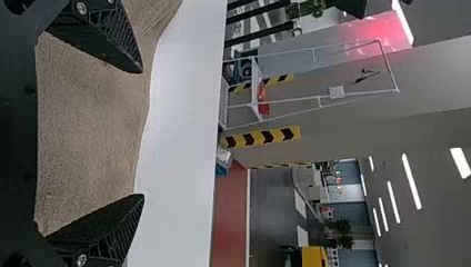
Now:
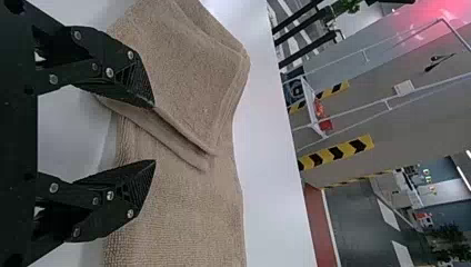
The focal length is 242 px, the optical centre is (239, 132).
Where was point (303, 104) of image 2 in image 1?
[249, 85]
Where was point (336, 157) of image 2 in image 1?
[266, 140]
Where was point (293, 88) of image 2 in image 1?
[244, 68]
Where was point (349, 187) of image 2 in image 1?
[272, 172]
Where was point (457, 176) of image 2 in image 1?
[359, 182]
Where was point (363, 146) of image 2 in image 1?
[292, 135]
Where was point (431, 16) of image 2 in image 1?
[372, 35]
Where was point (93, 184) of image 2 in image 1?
on the gripper
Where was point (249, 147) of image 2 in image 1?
[170, 74]
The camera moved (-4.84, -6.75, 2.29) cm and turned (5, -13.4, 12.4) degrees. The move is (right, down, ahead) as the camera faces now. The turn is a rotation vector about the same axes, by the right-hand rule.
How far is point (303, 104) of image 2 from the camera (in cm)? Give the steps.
In image 1: (249, 85)
Lens distortion: small
Corrected for the turn = (249, 85) rotated by (-5, 13.4, -12.4) degrees = (298, 98)
Shift in y = 98 − 104 = -6 px, too small to triangulate
Estimated depth ≈ 254.6 cm
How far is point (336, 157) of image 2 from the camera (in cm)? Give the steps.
In image 1: (266, 140)
Lens distortion: small
Corrected for the turn = (266, 140) rotated by (-5, 13.4, -12.4) degrees = (329, 149)
Shift in y = 149 − 157 = -8 px, too small to triangulate
Estimated depth ≈ 213.4 cm
